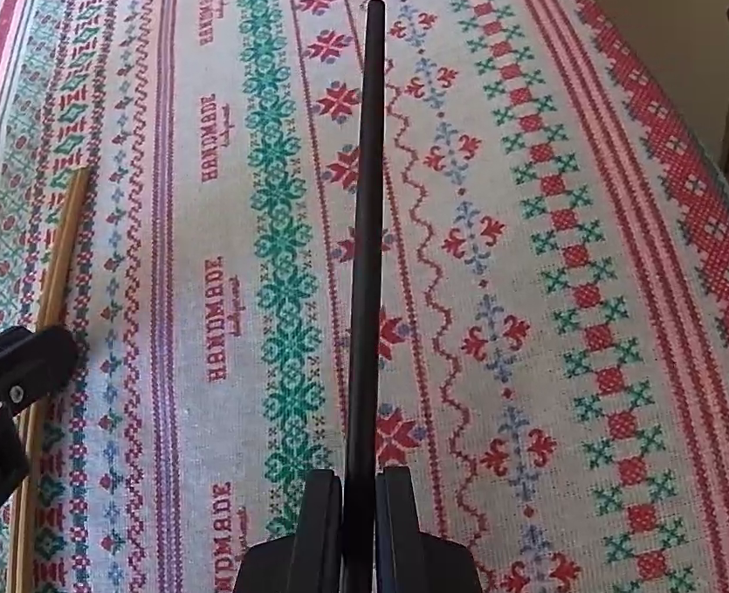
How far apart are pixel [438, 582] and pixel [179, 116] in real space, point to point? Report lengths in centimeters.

20.1

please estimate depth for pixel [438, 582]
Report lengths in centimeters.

8.8

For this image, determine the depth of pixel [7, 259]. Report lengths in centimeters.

23.6

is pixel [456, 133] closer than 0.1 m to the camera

no

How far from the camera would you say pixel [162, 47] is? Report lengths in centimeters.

25.5

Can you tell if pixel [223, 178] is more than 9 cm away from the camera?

yes

